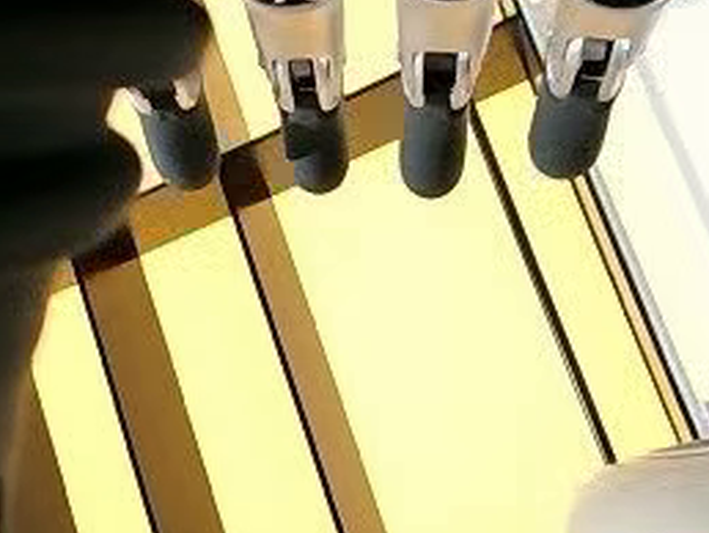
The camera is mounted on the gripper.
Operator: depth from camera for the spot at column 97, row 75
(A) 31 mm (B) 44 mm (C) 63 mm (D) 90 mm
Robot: C
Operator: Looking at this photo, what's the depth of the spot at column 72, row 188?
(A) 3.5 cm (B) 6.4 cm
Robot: B
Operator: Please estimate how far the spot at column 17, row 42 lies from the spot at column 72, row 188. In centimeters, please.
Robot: 1.1 cm
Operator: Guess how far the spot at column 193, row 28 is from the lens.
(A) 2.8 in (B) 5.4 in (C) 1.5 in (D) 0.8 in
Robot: A
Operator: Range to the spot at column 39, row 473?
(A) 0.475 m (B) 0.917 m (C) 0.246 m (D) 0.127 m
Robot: B
